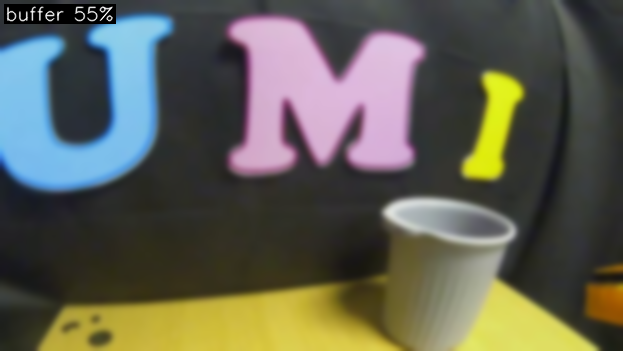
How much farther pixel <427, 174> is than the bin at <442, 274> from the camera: 230 mm.
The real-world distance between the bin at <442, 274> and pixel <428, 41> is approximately 503 mm.
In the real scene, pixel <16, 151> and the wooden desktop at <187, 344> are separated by 507 mm, point to point.
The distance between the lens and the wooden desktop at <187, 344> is 471 mm.
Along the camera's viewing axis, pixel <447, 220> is 588 mm out.
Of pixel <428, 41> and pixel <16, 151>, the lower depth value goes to pixel <16, 151>.
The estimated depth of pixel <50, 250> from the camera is 439 mm.
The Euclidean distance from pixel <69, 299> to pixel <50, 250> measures 145 mm.
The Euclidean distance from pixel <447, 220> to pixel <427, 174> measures 125 mm.
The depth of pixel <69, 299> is 476 mm.
